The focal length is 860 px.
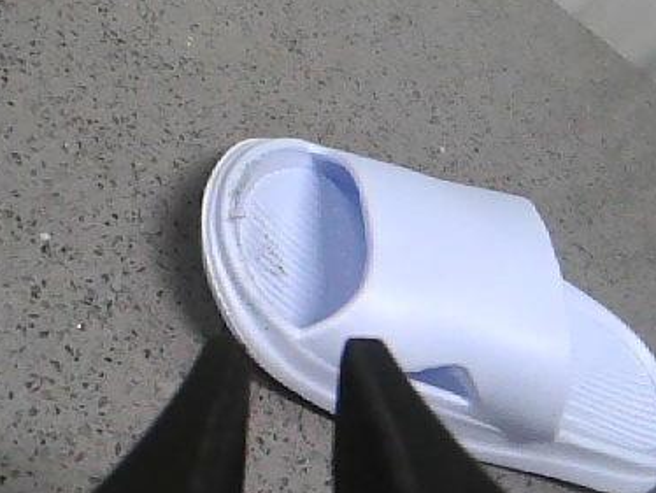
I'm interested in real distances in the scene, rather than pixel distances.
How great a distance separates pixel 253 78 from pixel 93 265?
0.407ft

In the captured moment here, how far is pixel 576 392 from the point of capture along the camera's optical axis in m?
0.343

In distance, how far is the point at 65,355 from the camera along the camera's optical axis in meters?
0.236

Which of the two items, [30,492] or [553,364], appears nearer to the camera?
[30,492]

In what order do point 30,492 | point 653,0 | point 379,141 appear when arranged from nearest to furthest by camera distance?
point 30,492 < point 379,141 < point 653,0

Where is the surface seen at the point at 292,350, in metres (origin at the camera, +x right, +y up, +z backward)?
(-0.011, -0.030, -0.261)

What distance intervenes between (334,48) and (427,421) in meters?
0.324

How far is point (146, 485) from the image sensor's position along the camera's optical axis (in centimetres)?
8.0

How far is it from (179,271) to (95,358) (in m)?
0.045

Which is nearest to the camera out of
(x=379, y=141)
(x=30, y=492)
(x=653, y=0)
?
(x=30, y=492)

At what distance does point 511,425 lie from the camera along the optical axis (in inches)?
11.90

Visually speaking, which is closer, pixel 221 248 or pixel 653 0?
pixel 221 248

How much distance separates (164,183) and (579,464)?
18.6 cm

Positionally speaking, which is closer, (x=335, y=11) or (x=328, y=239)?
(x=328, y=239)

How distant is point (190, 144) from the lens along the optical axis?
305mm

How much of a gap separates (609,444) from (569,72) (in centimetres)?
30.8

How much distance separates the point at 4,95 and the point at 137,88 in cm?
5.2

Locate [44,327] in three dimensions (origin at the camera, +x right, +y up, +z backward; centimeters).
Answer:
(-7.7, -2.2, -23.6)

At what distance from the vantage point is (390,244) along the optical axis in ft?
0.918

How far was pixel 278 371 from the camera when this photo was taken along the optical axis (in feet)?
0.867

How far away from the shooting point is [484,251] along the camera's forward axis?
298mm

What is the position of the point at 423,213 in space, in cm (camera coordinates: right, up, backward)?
(3.3, 1.2, -29.8)

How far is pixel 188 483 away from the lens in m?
0.080
